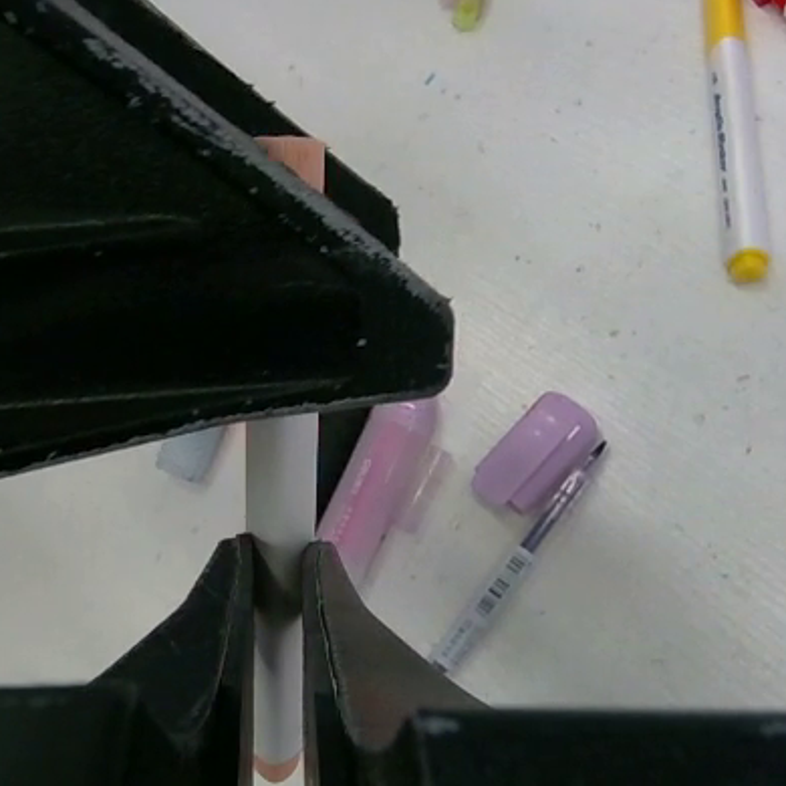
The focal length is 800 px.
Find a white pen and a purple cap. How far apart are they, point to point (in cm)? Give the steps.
White pen: pixel (472, 621), depth ≈ 26.7 cm
Purple cap: pixel (553, 440), depth ≈ 26.3 cm
Offset across the image ≈ 6.6 cm
Depth offset = 26.7 - 26.3 = 0.4 cm
Total distance = sqrt(offset across the image^2 + depth offset^2) = sqrt(6.6^2 + 0.4^2) = 6.6 cm
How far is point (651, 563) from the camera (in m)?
0.254
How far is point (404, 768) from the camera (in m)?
0.041
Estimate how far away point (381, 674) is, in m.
0.083
